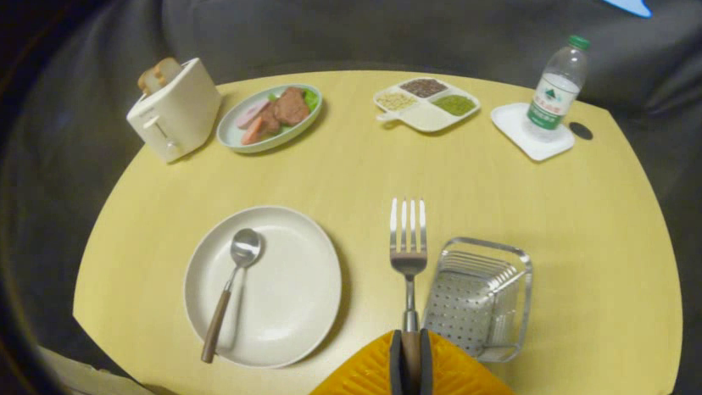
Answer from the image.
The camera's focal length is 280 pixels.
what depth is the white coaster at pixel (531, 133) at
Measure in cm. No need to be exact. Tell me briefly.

Its depth is about 39 centimeters.

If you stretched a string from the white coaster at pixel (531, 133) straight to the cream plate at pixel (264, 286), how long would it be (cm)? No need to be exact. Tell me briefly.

Around 49 centimeters.

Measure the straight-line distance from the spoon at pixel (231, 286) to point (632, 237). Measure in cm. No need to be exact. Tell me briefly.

Best guess: 58 centimeters.

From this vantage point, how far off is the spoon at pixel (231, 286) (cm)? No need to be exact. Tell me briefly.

30 centimeters, roughly.

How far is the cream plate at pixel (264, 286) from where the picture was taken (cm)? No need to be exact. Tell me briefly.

I'd say 32 centimeters.

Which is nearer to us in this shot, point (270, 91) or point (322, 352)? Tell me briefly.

Point (322, 352) is nearer.

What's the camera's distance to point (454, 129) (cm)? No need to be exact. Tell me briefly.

Estimated at 44 centimeters.

